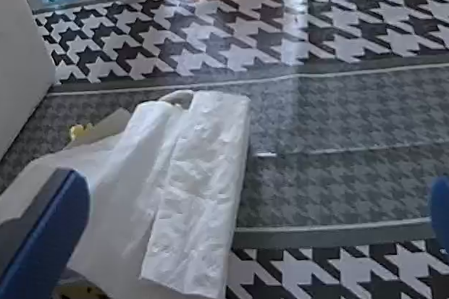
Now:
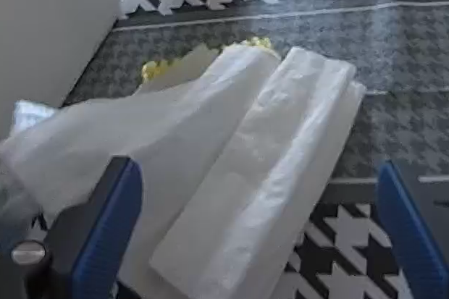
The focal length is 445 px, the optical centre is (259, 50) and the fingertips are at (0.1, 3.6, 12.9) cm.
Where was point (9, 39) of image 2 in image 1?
out of view
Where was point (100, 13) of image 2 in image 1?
[36, 78]
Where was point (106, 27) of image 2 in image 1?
[42, 92]
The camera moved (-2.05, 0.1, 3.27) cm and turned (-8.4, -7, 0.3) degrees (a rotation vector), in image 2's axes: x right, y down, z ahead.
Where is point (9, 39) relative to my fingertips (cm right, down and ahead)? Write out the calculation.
In image 1: out of view, so can't triangulate
Depth ≈ 20.8 cm
Right of the camera ≈ -13.2 cm
Down from the camera ≈ -0.6 cm
Offset = (right, down, depth) − fingertips = (-13.2, -0.6, 20.8) − (0.1, 3.6, 12.9) = (-13.3, -4.2, 7.9) cm
Between the fingers? no
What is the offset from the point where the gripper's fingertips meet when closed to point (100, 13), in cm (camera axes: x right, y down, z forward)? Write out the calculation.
In image 1: (36, 78)
Lens distortion: too large to triangulate
Depth ≈ 27.7 cm
Right of the camera ≈ -10.4 cm
Down from the camera ≈ -2.4 cm
Offset = (right, down, depth) − fingertips = (-10.4, -2.4, 27.7) − (0.1, 3.6, 12.9) = (-10.5, -6.0, 14.8) cm
Between the fingers? no
